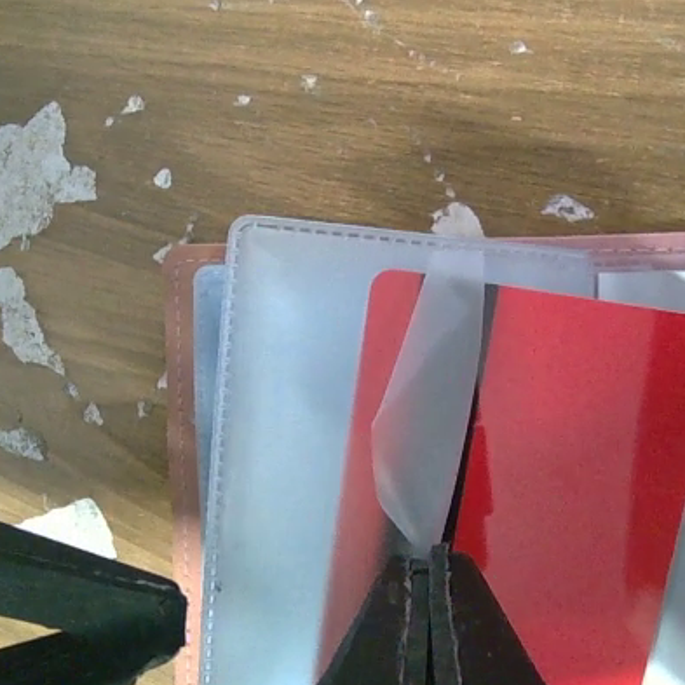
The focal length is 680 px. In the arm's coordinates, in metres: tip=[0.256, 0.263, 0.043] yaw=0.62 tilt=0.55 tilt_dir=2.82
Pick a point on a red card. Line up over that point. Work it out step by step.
Red card: pixel (595, 389)
Spot straight below the gripper: (488, 532)
Error right in the image: about 0.021 m
Error up in the image: about 0.028 m
Image right, in the arm's axes = (cos(yaw), sin(yaw)) = (cos(0.62), sin(0.62)) = (0.814, 0.581)
Image up, in the arm's axes = (-sin(yaw), cos(yaw)) = (-0.581, 0.814)
Move = error right * image right + error up * image up = 0.021 * (0.814, 0.581) + 0.028 * (-0.581, 0.814) = (0.001, 0.035) m
Goal = tip + move = (0.256, 0.263) + (0.001, 0.035) = (0.257, 0.298) m
Distance to move = sqrt(0.001^2 + 0.035^2) = 0.035 m
Lined up before the move (within 0.02 m)? 0.035 >= 0.02, so no
